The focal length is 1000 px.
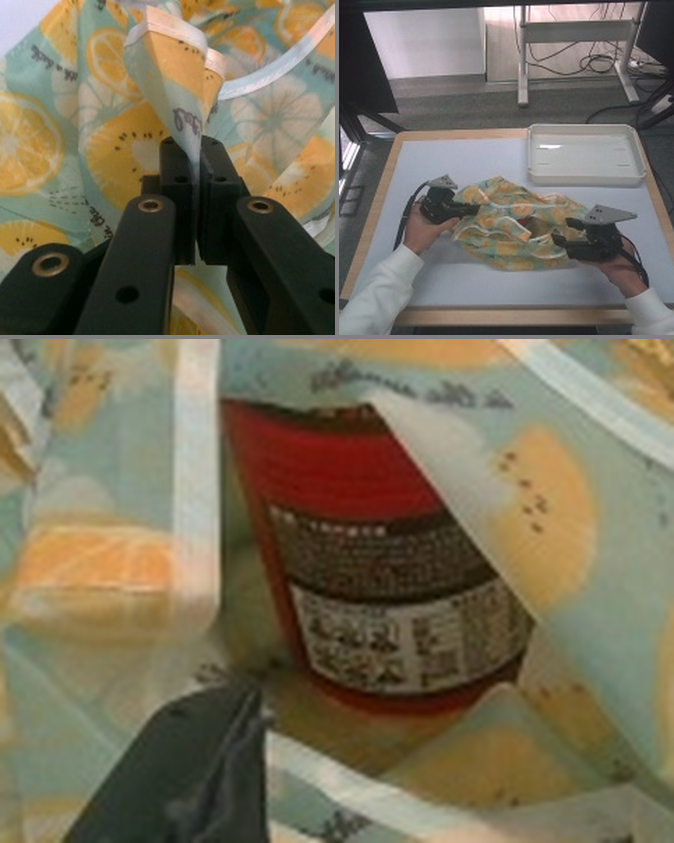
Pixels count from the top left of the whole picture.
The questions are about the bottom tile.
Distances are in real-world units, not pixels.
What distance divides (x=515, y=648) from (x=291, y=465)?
67 millimetres

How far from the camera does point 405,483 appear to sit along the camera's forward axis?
6.91 inches

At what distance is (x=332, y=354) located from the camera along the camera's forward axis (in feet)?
0.546

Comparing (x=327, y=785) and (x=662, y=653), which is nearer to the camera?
(x=662, y=653)

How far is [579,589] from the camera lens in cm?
13.1

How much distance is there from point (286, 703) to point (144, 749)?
13.8cm

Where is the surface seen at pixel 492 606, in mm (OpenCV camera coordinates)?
(32, 3, 201)

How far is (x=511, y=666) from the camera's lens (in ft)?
0.709

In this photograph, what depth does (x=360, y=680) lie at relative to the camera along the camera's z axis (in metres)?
0.213

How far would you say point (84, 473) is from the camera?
0.542 ft

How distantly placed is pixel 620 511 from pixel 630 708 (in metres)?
0.027

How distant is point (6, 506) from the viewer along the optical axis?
0.778 feet

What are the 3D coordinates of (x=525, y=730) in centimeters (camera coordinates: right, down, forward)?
(3.6, 2.7, 18.7)

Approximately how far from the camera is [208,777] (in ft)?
0.269

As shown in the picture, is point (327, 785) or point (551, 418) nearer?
point (551, 418)

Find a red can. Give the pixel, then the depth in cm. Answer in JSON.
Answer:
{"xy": [377, 565], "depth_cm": 18.8}

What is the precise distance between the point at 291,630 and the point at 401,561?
44 millimetres
